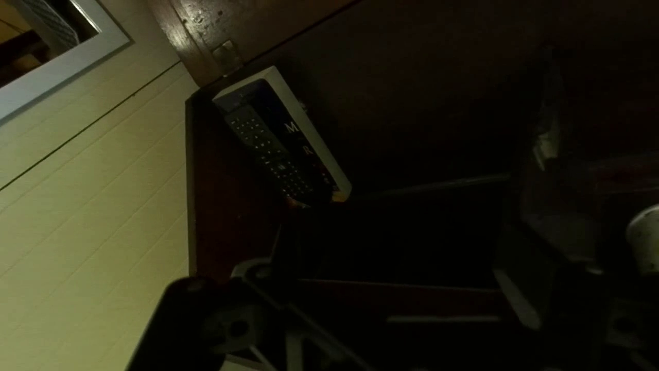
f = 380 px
If I'm looking through this camera, how far away is the spot at (461, 60)? Say it as you would aloud.
Answer:
Thirteen inches
If I'm looking through this camera, how far away is the spot at (108, 70)? Say it as you would aloud.
Answer:
Thirty-four inches
If I'm looking through this camera, how far away is the spot at (439, 33)? Say it as you would aloud.
Answer:
Thirteen inches
If I'm looking through this camera, how far away is the spot at (369, 121)? Say it as you would aloud.
Answer:
Seventeen inches
If I'm looking through this camera, how far away is the spot at (157, 84)? Say it as you would aloud.
Answer:
Thirty-seven inches
If I'm looking through this camera, how far away is the spot at (571, 74)? Say it as you would aloud.
Answer:
Twelve inches
Give an estimate of the distance between the spot at (369, 121) and the spot at (439, 33). Say it as you would aloud.
Answer:
Five inches
please estimate depth for the spot at (140, 176)
Say it as you would aloud.
Answer:
Thirty-four inches
